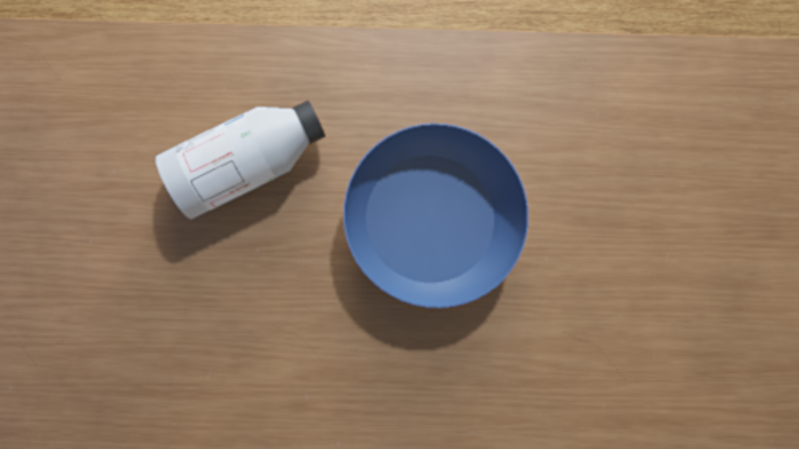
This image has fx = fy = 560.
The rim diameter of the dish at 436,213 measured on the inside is 12.9 centimeters.
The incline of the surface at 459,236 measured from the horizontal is 0°.
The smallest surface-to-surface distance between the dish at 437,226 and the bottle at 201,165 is 3.3 centimeters.
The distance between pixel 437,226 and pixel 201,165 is 17.9 centimeters.
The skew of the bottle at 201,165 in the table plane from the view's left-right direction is 27°.
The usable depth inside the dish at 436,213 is 3.3 centimeters.
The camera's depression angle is 83°.
